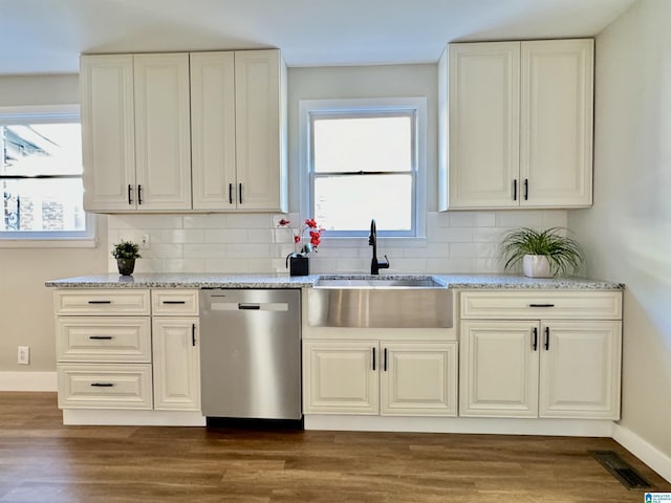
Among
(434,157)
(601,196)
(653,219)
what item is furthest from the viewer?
(434,157)

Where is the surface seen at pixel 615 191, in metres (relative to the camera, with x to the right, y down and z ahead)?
(1.59, -0.34, 2.15)

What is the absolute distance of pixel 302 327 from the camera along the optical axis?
2.21m

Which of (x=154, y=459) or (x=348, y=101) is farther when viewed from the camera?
(x=348, y=101)

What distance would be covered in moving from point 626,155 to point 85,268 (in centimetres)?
363

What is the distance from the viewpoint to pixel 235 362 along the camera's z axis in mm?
2211

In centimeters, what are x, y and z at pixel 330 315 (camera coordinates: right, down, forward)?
(-3, 37, 219)

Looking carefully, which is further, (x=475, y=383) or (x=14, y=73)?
(x=14, y=73)

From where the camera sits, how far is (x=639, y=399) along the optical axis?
1.98 m

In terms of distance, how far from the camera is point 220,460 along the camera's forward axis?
196cm

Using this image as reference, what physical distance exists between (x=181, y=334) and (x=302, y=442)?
36.8 inches

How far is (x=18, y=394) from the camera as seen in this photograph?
282cm

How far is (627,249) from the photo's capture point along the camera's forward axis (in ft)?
6.78

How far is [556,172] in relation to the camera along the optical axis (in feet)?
7.75

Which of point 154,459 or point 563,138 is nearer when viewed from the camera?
point 154,459

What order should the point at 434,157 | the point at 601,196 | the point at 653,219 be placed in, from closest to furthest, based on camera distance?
the point at 653,219 → the point at 601,196 → the point at 434,157

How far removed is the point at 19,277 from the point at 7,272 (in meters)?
0.09

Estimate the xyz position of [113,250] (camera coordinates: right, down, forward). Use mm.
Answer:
(-1623, -4, 2781)

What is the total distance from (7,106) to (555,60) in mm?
3878

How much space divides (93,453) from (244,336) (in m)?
0.99

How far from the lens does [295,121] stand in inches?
110

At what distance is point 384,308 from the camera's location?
217cm

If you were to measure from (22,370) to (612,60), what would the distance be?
4513 millimetres
